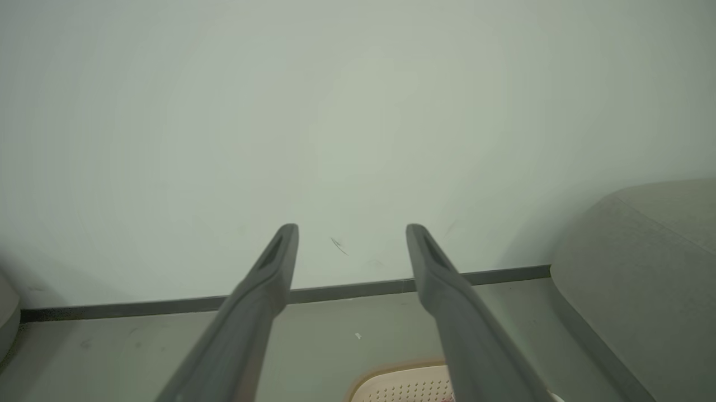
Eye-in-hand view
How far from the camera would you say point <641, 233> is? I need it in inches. 16.0
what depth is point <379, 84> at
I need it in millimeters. 455
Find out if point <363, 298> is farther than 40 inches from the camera no
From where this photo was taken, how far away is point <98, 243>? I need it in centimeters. 55.3
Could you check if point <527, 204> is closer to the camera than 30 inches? yes
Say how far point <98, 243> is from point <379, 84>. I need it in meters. 0.659
